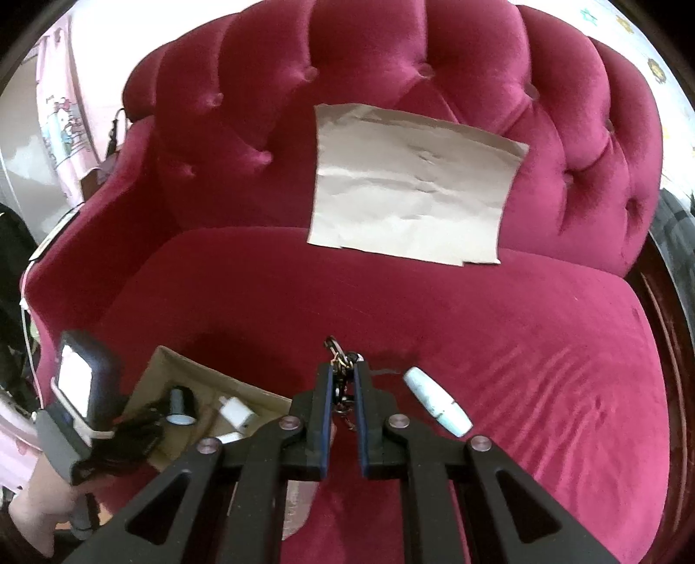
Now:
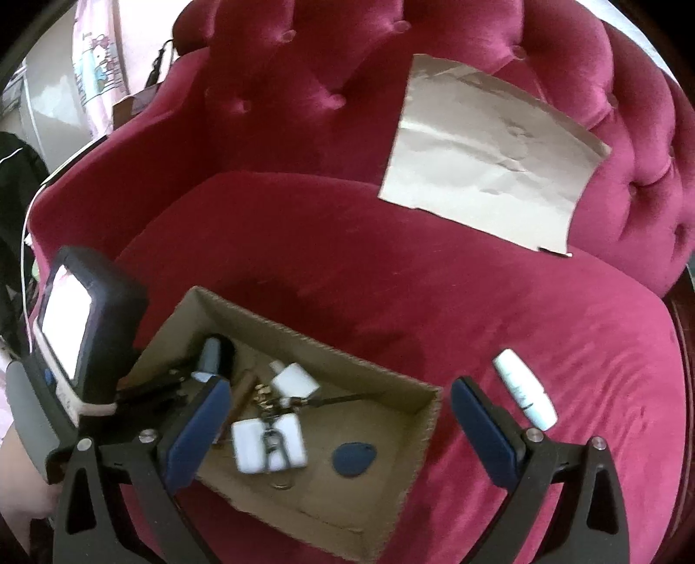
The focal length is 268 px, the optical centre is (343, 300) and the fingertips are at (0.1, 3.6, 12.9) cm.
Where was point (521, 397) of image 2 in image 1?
[431, 408]
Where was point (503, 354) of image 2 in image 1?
[410, 372]
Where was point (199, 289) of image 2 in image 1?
[163, 348]
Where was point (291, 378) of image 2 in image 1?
[233, 407]
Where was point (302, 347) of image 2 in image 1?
[239, 387]
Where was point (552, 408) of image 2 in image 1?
[466, 415]
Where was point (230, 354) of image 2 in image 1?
[191, 399]
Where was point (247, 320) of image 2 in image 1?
[197, 370]
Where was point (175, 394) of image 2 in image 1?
[154, 425]
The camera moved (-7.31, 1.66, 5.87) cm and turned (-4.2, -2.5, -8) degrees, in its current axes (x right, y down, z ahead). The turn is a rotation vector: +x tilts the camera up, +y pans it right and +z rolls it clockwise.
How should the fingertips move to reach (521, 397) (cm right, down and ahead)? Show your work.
Match in image 1: (431, 408)
Lens distortion: too large to triangulate
Depth: about 18.8 cm
Right of the camera: about 15.7 cm
Down from the camera: about 8.7 cm
Offset = (right, down, depth) - fingertips = (15.7, 8.7, 18.8) - (0.1, 3.6, 12.9) = (15.6, 5.1, 5.9) cm
If I closed now, would that point be between the fingertips? no
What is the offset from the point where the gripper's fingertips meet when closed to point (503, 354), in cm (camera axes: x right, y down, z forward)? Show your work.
Match in image 1: (410, 372)
Lens distortion: too large to triangulate
Depth: about 21.0 cm
Right of the camera: about 14.6 cm
Down from the camera: about 5.0 cm
Offset = (right, down, depth) - fingertips = (14.6, 5.0, 21.0) - (0.1, 3.6, 12.9) = (14.5, 1.4, 8.1) cm
If I closed now, would that point be between the fingertips? no
